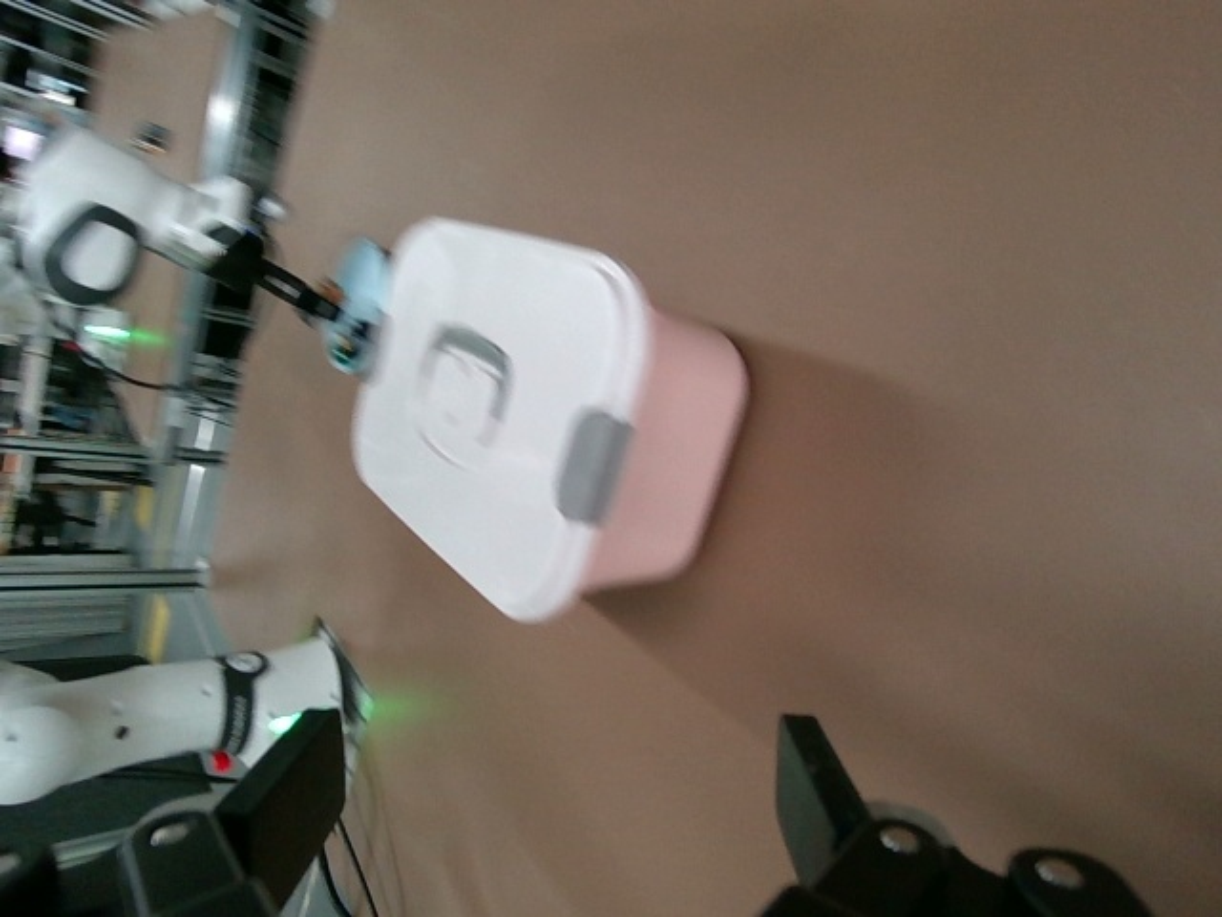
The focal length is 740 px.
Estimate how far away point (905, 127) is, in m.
0.466
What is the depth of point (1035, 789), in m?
0.384
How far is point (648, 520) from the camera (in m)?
0.487
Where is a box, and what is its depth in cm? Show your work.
Position in the image: (524, 409)
Opposite edges: (499, 610), (589, 250)
Size in pixels = √((589 - 499)² + (610 - 250)²) = 371 px
Real size ≈ 23.3 cm
Distance from the camera = focal length × real size / size in pixels = 740 × 23.3 / 371 = 46.5 cm
